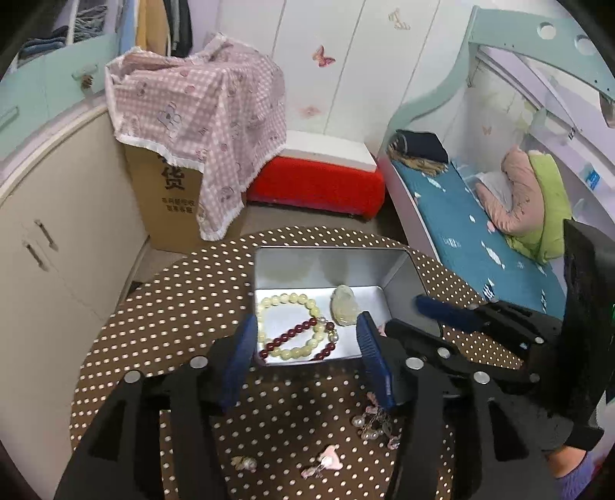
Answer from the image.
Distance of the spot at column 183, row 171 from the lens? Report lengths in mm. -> Seen from the camera, the spot at column 183, row 171 lies at a depth of 733mm.
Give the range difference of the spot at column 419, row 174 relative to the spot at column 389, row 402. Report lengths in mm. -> The spot at column 419, row 174 sits deeper in the scene than the spot at column 389, row 402, by 1101mm.
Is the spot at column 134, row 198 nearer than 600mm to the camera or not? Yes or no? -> No.
